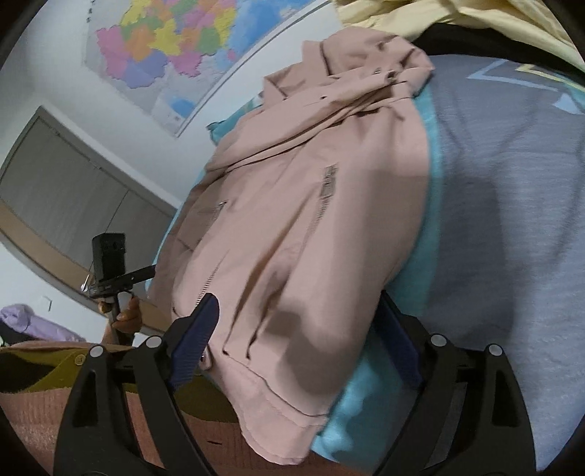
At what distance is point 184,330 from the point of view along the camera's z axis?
76mm

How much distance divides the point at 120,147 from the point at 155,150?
407 millimetres

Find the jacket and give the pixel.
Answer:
(292, 227)

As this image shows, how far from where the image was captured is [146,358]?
59 millimetres

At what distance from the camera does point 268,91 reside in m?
0.38

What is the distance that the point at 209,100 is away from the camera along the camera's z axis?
0.55 m

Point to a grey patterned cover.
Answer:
[512,204]

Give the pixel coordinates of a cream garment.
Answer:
(456, 22)

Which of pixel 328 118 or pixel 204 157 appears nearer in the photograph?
pixel 328 118

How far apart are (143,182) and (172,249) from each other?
130.2 centimetres

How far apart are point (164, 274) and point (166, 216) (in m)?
1.27

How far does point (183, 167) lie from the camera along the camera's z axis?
3.258 feet

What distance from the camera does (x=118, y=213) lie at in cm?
113.7

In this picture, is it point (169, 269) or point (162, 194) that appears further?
point (162, 194)

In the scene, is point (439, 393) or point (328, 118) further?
point (328, 118)

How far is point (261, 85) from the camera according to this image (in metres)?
0.46

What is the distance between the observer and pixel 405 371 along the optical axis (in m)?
0.07

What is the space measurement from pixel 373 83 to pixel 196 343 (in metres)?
0.25

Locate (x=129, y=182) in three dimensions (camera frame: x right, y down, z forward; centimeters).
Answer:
(-112.8, -36.8, 120.0)

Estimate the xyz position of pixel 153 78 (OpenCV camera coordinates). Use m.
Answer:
(-0.462, -0.519, 0.491)
